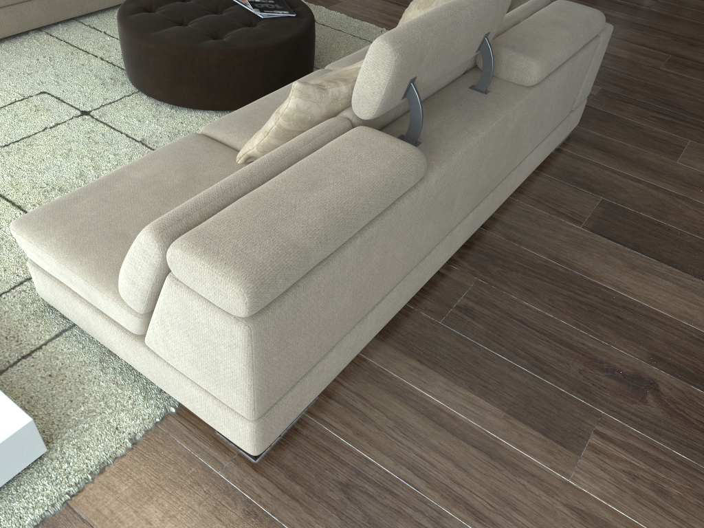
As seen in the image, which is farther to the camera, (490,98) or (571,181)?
(571,181)

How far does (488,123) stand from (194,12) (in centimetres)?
193

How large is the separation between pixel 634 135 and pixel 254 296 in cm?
282

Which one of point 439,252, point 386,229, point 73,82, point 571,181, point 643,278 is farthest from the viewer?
point 73,82

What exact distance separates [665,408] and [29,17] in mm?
3854

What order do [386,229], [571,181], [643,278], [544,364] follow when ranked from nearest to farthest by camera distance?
[386,229] → [544,364] → [643,278] → [571,181]

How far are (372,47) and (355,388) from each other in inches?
40.5

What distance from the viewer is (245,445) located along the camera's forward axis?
65.2 inches

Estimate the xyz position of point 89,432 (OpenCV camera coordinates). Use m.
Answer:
(-0.74, 0.48, 1.73)

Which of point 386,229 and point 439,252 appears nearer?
point 386,229

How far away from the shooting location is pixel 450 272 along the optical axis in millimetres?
2389

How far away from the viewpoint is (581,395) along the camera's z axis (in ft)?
6.53

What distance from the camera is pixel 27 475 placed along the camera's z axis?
162cm

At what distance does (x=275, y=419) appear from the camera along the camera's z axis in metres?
1.64

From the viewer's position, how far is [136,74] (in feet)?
10.3

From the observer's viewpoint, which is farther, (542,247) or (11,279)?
(542,247)

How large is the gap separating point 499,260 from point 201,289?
1457 millimetres

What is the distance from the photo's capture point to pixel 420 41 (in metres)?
1.73

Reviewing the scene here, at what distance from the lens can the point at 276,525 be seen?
1.59 m

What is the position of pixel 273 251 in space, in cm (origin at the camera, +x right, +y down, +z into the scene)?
(-17, -3, 135)

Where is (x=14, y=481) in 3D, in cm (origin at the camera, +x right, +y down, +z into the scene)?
(-89, 57, 160)

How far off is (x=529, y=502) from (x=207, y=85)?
2365 millimetres

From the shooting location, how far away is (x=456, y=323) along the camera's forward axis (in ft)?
7.17
